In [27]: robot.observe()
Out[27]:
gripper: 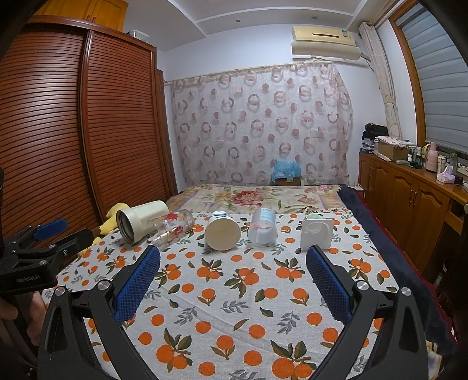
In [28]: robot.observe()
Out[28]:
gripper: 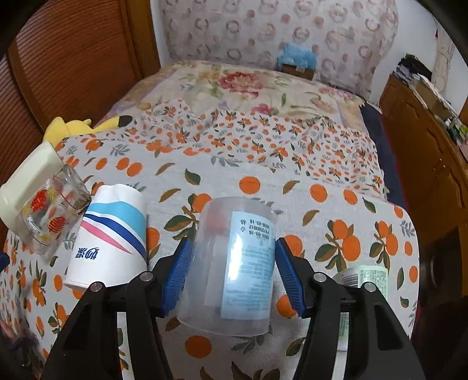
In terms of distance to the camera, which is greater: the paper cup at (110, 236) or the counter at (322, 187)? Looks like the counter.
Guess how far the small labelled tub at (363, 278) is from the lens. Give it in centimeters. Looks like 9.0 cm.
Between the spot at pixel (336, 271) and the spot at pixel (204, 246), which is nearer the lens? Closer: the spot at pixel (204, 246)
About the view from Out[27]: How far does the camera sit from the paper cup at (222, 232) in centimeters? Around 34.6 cm.
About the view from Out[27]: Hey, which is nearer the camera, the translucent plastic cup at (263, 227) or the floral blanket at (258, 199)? The translucent plastic cup, by the look of it.
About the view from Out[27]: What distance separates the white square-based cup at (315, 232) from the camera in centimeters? 31.0 cm.
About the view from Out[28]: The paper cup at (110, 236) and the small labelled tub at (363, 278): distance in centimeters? roughly 17.1 cm
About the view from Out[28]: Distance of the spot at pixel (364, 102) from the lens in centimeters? Close to 83.0 cm.
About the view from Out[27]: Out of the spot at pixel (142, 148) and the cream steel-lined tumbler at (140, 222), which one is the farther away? The spot at pixel (142, 148) is farther.
